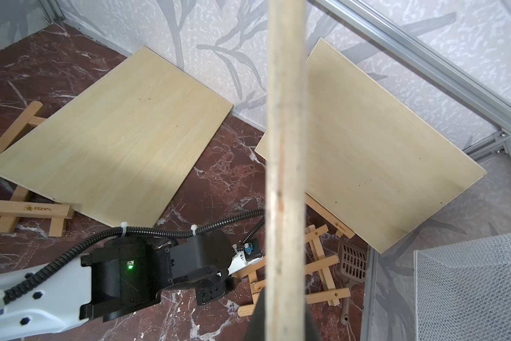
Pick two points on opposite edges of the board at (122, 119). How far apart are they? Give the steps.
Actual size ≈ 44.3 cm
Edge pixels: (67, 204), (163, 59)
Apparent size = √((163 - 67)² + (204 - 59)²) = 174 px
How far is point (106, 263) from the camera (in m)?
0.220
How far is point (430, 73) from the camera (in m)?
0.402
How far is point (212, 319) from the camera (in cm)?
42.8
